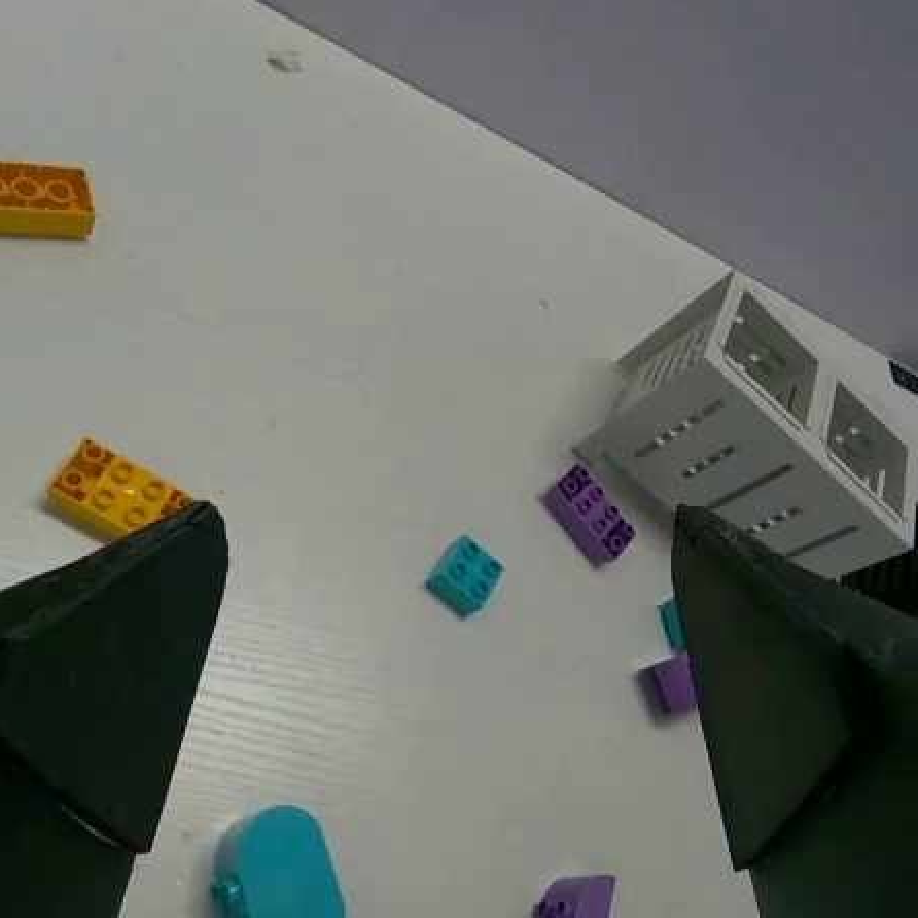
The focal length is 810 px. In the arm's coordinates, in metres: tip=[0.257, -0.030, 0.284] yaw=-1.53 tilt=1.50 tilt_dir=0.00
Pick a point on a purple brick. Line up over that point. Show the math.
Purple brick: at (669, 676)
Spot straight below the gripper: (123, 776)
Error right in the image ≈ 0.296 m
Error up in the image ≈ 0.086 m
Image right, in the arm's axes = (cos(yaw), sin(yaw)) = (cos(-1.53), sin(-1.53)) = (0.041, -0.999)
Image up, in the arm's axes = (-sin(yaw), cos(yaw)) = (0.999, 0.041)
Move = error right × image right + error up × image up = 0.296 × (0.041, -0.999) + 0.086 × (0.999, 0.041) = (0.098, -0.292) m
New position = tip + move = (0.257, -0.030) + (0.098, -0.292) = (0.355, -0.322) m
Distance to move = √(0.098² + (-0.292)²) = 0.308 m
Lined up already (within 0.02 m)? 0.308 ≥ 0.02, so no
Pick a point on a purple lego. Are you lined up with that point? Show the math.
Purple lego: at (579, 505)
Spot straight below the gripper: (123, 776)
Error right in the image ≈ 0.234 m
Error up in the image ≈ 0.188 m
Image right, in the arm's axes = (cos(yaw), sin(yaw)) = (cos(-1.53), sin(-1.53)) = (0.041, -0.999)
Image up, in the arm's axes = (-sin(yaw), cos(yaw)) = (0.999, 0.041)
Move = error right × image right + error up × image up = 0.234 × (0.041, -0.999) + 0.188 × (0.999, 0.041) = (0.197, -0.226) m
New position = tip + move = (0.257, -0.030) + (0.197, -0.226) = (0.454, -0.256) m
Distance to move = √(0.197² + (-0.226)²) = 0.300 m
Lined up (within 0.02 m)? 0.300 ≥ 0.02, so no
